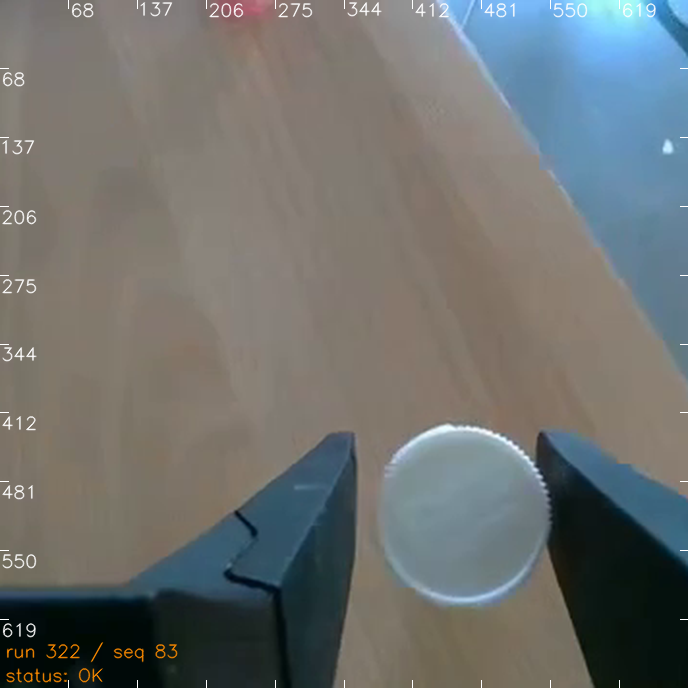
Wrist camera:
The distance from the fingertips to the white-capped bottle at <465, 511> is 17 millimeters.
